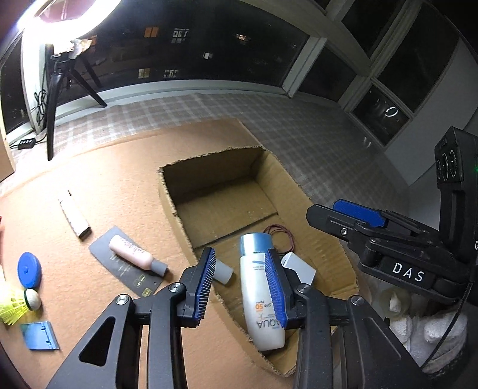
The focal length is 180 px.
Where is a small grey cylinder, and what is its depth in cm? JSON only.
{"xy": [224, 271], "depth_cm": 20.3}
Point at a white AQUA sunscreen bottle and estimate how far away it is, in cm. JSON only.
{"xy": [258, 296], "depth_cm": 17.9}
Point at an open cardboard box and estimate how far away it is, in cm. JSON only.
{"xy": [215, 179], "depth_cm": 27.0}
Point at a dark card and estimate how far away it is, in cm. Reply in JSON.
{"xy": [125, 263], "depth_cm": 17.8}
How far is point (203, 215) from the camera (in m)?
0.245
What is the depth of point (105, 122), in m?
0.284
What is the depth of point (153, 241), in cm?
20.7
